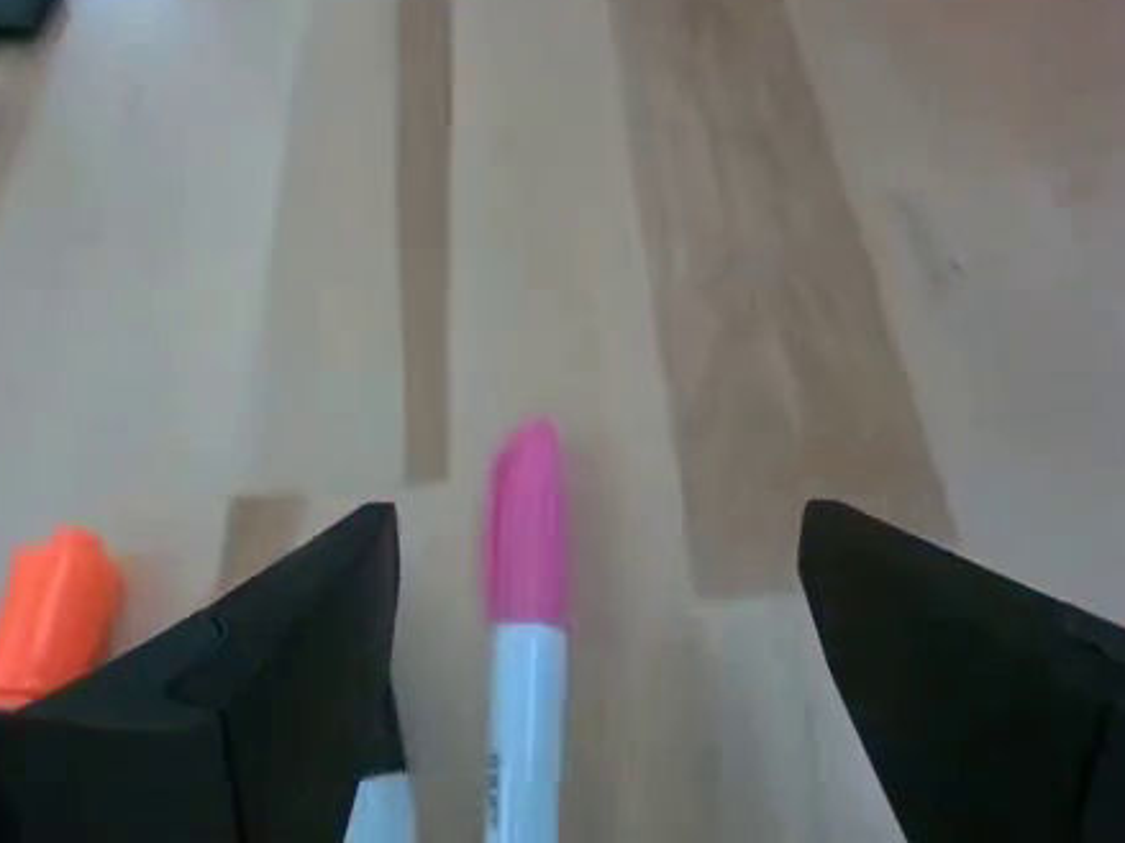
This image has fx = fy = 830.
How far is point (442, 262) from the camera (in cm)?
18.7
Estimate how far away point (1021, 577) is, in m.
0.14
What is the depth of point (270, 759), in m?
0.07
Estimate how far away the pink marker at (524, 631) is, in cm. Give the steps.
Actual span ~ 1.2 cm
Endpoints: (492, 631), (564, 632)
Apparent span = sqrt((564 - 492)**2 + (632 - 631)**2) = 72 px
Distance = focal length * actual span / apparent span = 830 * 1.2 / 72 = 13.8 cm
